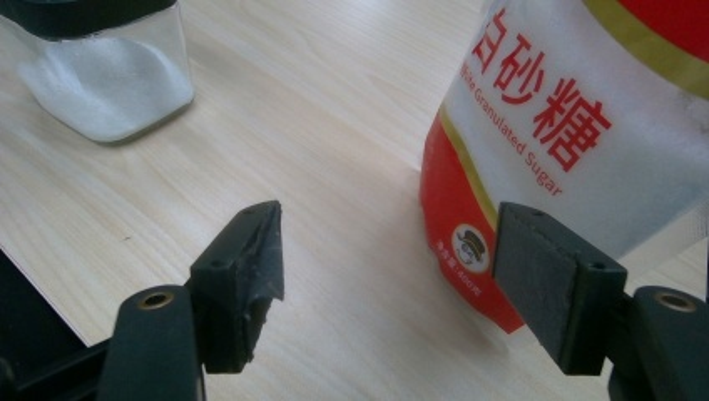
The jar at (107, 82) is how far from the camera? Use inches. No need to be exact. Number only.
8
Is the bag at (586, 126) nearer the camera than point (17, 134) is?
Yes
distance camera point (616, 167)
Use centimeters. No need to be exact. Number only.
10
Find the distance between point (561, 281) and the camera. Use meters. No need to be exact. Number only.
0.07
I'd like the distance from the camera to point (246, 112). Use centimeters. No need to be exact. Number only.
25
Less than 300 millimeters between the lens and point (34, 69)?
Yes
